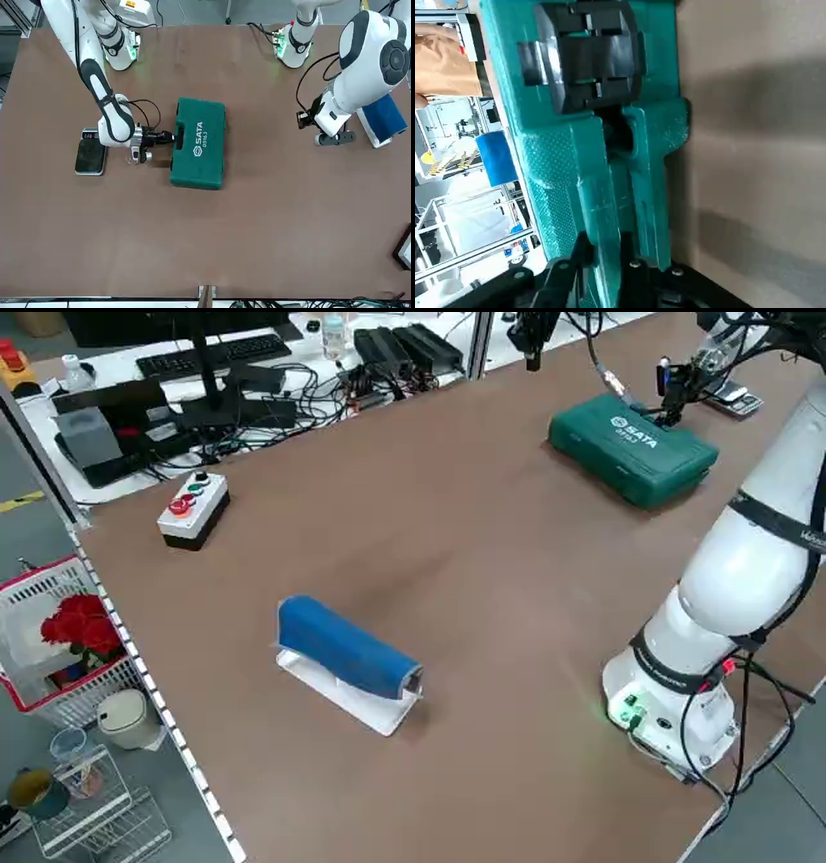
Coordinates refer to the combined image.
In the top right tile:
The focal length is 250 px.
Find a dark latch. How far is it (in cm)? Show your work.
Position in the image: (585, 57)
Edges: (519, 62), (643, 49)
Apparent span = √((643 - 519)² + (62 - 49)²) = 125 px
Real span ≈ 5.5 cm
Depth = focal length × real span / apparent span = 250 × 5.5 / 125 = 11.0 cm
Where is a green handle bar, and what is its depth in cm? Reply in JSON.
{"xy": [607, 193], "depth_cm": 12.9}
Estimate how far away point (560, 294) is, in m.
0.082
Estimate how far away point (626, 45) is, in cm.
11.0
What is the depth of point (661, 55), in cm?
13.8
